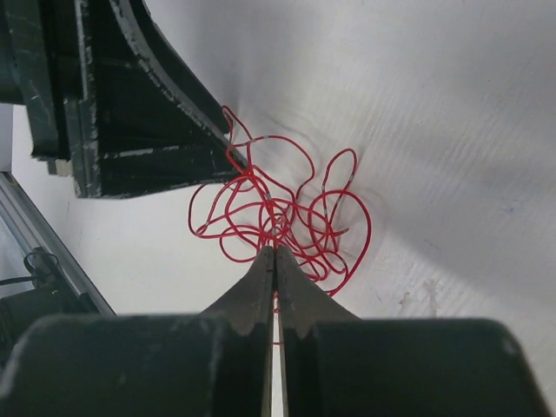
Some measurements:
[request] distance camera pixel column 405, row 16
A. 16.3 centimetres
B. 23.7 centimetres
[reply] A. 16.3 centimetres
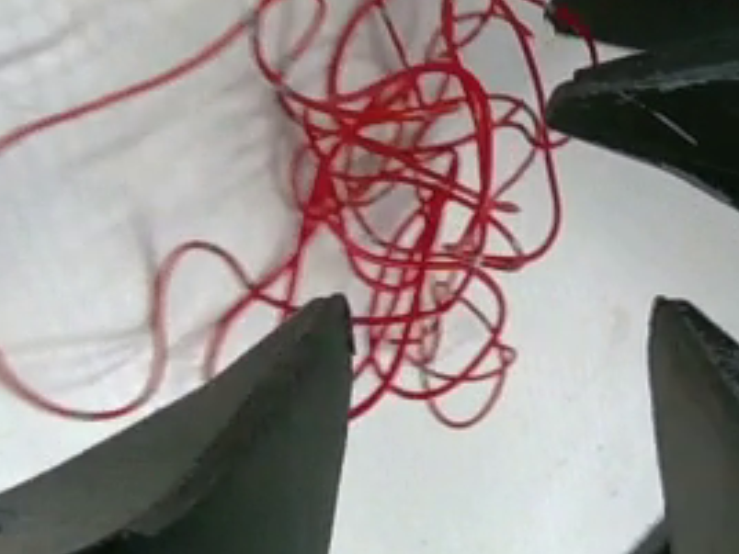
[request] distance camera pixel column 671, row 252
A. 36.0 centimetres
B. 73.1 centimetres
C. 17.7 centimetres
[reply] A. 36.0 centimetres
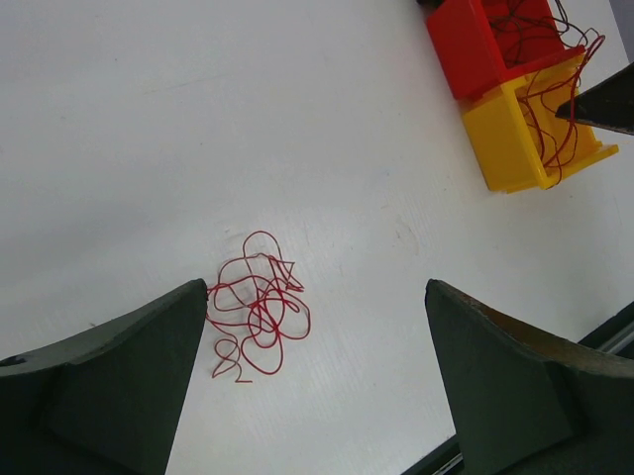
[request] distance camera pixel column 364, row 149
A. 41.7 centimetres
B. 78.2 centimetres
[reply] A. 41.7 centimetres
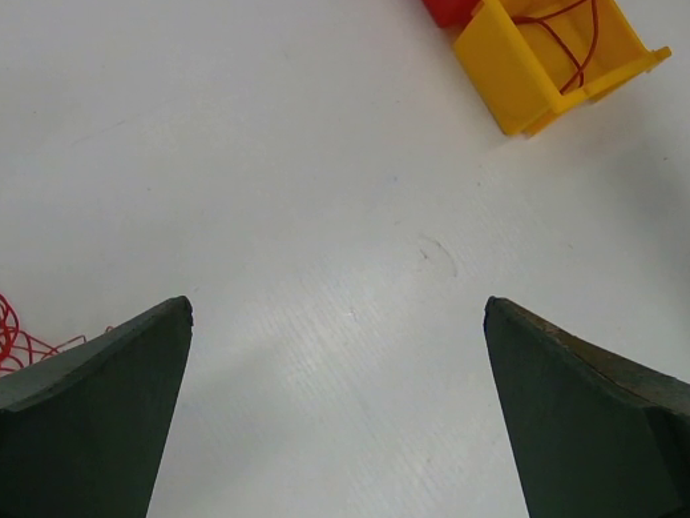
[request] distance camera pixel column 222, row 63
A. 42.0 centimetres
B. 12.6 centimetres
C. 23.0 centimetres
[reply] A. 42.0 centimetres
